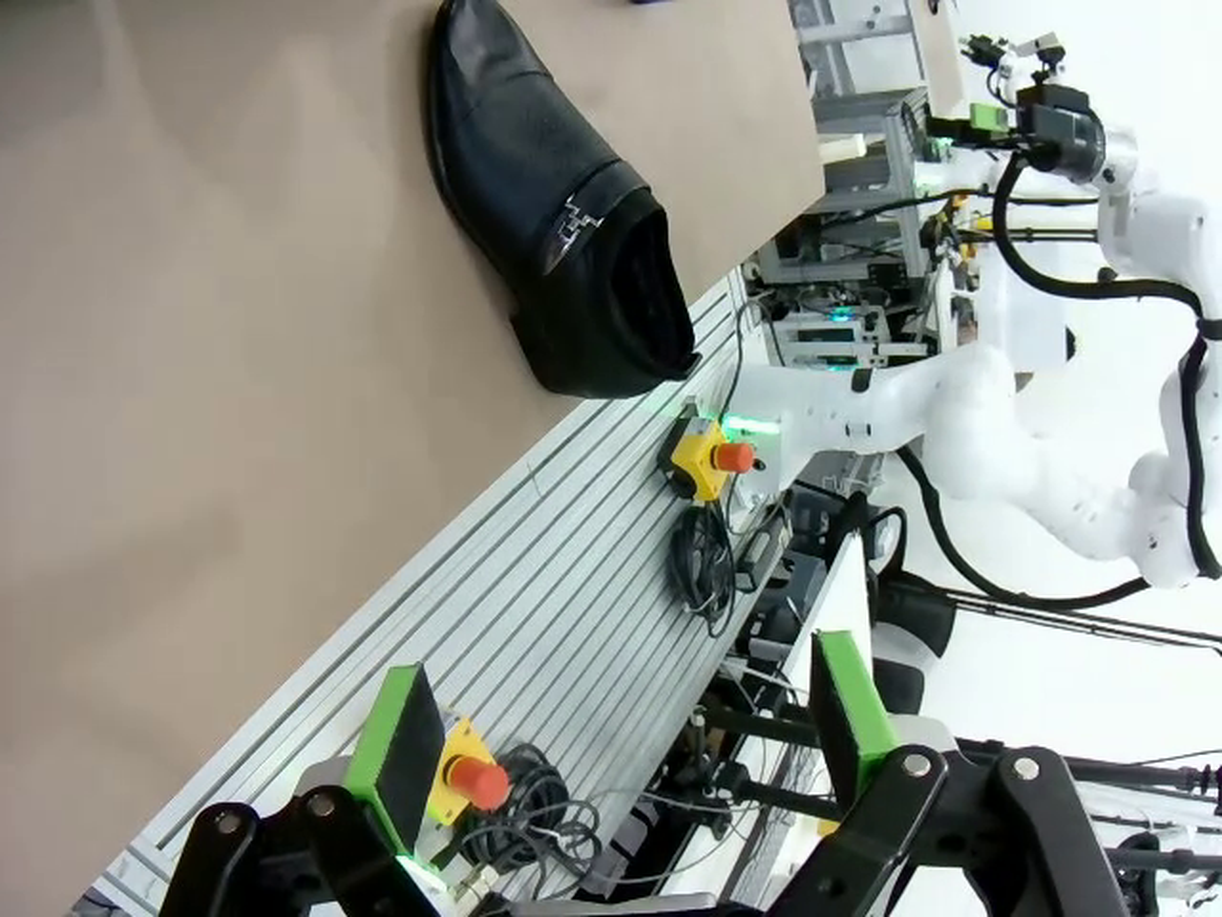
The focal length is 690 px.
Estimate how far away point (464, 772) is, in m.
0.509
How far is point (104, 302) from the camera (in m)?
0.226
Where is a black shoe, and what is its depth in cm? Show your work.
Location: (558, 211)
Endpoints: (472, 238), (621, 159)
Size in pixels = √((621 − 472)² + (238 − 159)²) = 169 px
True size ≈ 9.9 cm
Distance from the camera = focal length × true size ÷ size in pixels = 690 × 9.9 ÷ 169 = 40.4 cm
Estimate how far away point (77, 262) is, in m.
0.213
